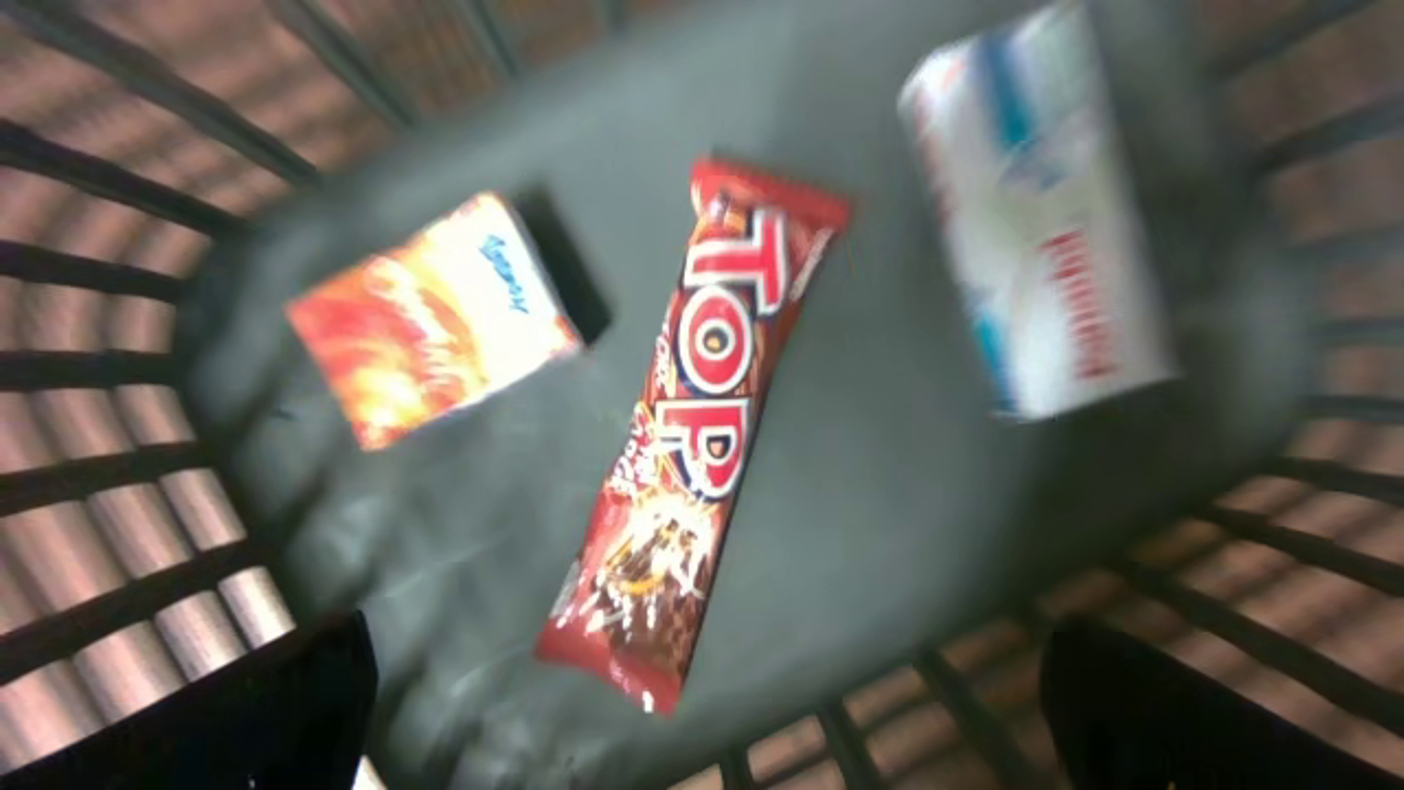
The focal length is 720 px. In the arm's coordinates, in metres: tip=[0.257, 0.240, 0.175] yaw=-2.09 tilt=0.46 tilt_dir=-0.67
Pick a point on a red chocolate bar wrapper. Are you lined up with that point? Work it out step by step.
Red chocolate bar wrapper: at (630, 604)
Where the gripper would land: (671, 495)
Error right in the image ≈ -0.013 m
Error up in the image ≈ -0.037 m
Image right, in the arm's axes = (cos(yaw), sin(yaw)) = (cos(-2.09), sin(-2.09)) = (-0.496, -0.868)
Image up, in the arm's axes = (-sin(yaw), cos(yaw)) = (0.868, -0.496)
Move = error right * image right + error up * image up = -0.013 * (-0.496, -0.868) + (-0.037) * (0.868, -0.496) = (-0.026, 0.030) m
Goal = tip + move = (0.257, 0.240) + (-0.026, 0.030) = (0.231, 0.270) m
Distance to move = sqrt((-0.026)^2 + 0.030^2) = 0.040 m
Lined up (within 0.02 m)? 0.040 >= 0.02, so no
